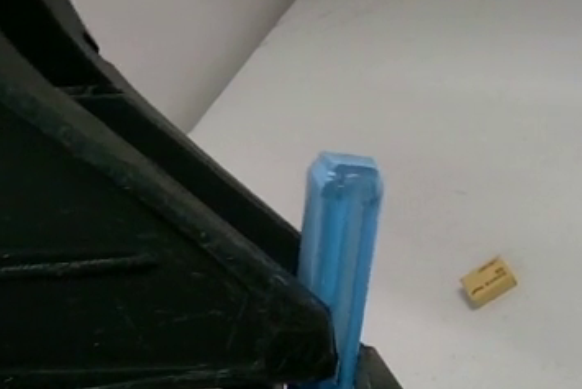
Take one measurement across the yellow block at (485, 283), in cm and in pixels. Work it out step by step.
Actual size: about 3.4 cm
Opposite edges: (466, 294), (510, 269)
Apparent size = sqrt((510 - 466)^2 + (294 - 269)^2) = 51 px
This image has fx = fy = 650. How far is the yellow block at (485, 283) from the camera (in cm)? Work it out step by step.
Distance from the camera = focal length * actual size / apparent size = 650 * 3.4 / 51 = 43.3 cm
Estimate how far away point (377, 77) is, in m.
0.643
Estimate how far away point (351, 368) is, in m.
0.124
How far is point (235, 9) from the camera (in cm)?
81.3
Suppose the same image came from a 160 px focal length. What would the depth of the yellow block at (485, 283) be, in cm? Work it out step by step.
Distance from the camera = focal length * actual size / apparent size = 160 * 3.4 / 51 = 10.7 cm
